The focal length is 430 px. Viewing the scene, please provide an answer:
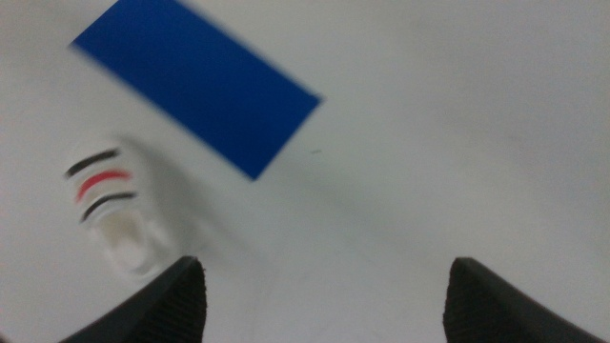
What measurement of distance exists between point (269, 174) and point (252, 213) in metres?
0.036

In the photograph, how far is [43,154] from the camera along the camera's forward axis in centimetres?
35.5

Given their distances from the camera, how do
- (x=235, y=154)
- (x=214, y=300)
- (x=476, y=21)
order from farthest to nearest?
(x=476, y=21), (x=235, y=154), (x=214, y=300)

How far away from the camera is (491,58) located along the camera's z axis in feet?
1.358

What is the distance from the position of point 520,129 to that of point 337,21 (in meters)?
0.197

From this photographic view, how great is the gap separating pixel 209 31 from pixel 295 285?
240 mm

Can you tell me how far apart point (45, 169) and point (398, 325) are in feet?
1.019

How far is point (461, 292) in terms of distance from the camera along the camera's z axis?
4.26 inches

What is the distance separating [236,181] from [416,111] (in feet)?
0.570

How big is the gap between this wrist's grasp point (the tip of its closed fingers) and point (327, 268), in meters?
0.236

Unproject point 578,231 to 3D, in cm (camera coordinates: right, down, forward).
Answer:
(23.6, 5.2, 37.4)

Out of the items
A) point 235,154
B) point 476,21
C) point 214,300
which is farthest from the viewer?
point 476,21

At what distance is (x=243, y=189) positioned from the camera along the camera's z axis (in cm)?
36.1

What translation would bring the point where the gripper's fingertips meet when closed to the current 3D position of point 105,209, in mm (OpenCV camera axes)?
(-138, -6, 167)

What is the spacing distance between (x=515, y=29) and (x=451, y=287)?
0.390 metres

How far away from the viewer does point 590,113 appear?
0.406 meters

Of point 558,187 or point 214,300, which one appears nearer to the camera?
point 214,300

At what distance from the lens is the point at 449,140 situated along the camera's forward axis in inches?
15.26

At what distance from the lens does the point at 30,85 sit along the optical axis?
37.0 centimetres

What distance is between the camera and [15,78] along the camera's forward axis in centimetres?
37.1

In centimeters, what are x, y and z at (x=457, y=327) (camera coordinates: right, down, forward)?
(3.9, 4.0, 11.1)

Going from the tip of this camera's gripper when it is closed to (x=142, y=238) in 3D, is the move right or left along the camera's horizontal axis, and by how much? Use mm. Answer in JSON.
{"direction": "left", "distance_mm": 117}

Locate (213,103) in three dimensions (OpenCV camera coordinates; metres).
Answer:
(-0.080, -0.059, 0.379)

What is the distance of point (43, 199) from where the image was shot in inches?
13.61

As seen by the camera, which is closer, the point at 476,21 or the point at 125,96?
the point at 125,96

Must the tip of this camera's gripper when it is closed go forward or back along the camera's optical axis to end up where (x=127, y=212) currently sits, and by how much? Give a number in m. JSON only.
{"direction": "forward", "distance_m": 0.172}

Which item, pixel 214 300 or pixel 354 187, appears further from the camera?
pixel 354 187
